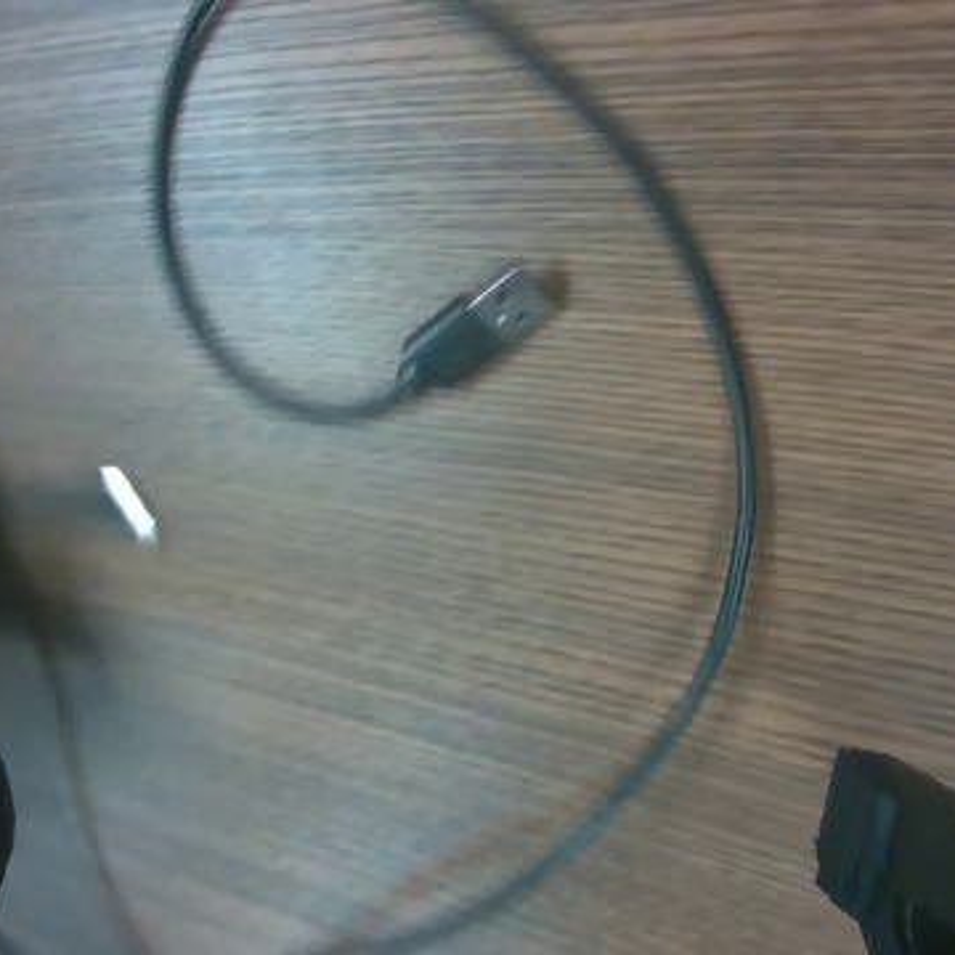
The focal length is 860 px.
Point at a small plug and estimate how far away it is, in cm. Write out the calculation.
Location: (476, 330)
Edges: (401, 381), (539, 286)
Apparent size = sqrt((539 - 401)**2 + (381 - 286)**2) = 168 px
Physical size ~ 3.7 cm
Distance = focal length * physical size / apparent size = 860 * 3.7 / 168 = 18.9 cm
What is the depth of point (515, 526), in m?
0.187
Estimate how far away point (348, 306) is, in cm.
19.6
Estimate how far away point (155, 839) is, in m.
0.248
